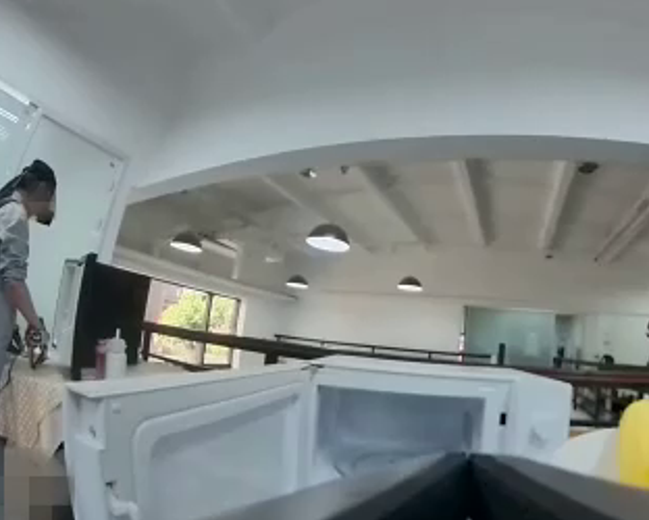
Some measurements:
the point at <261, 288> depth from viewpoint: 19.6 feet.
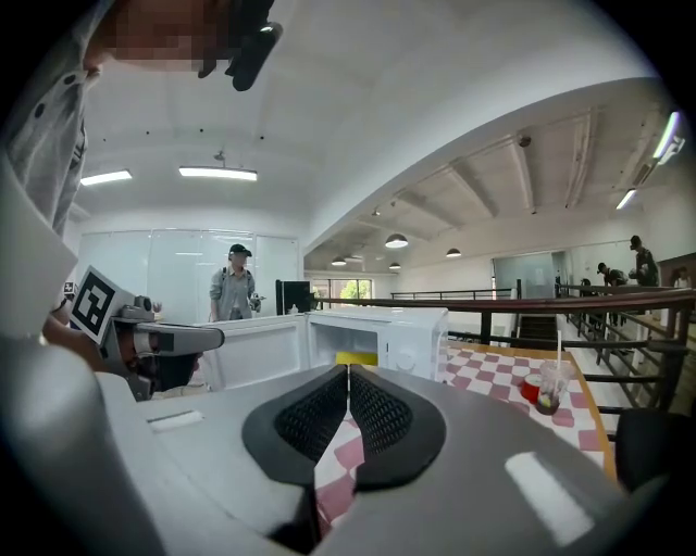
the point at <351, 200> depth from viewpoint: 6.5 feet.
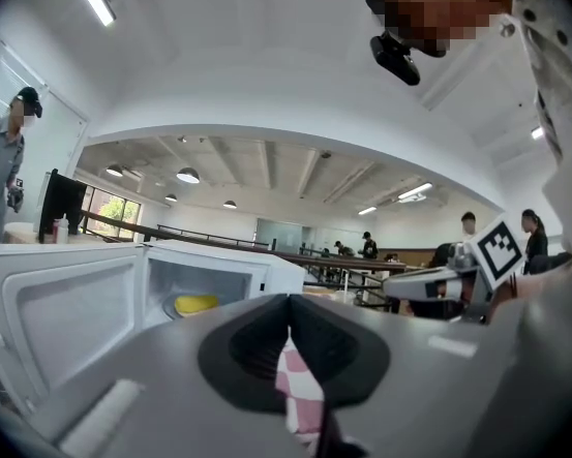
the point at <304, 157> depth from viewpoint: 13.7 feet.
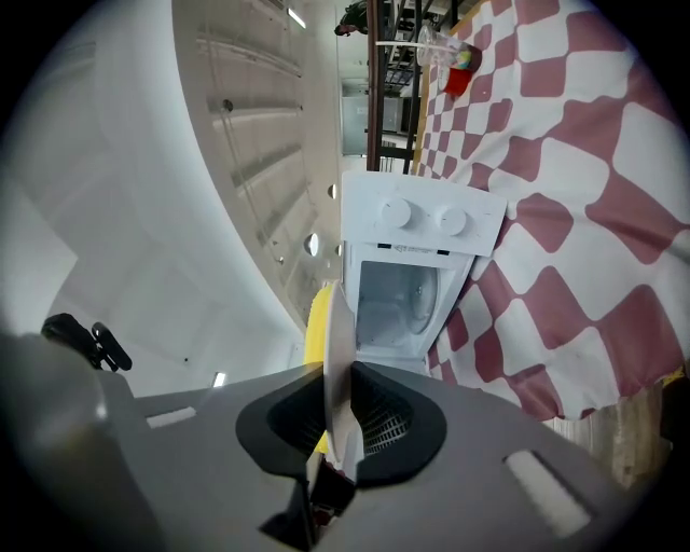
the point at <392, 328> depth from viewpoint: 1.7 feet.
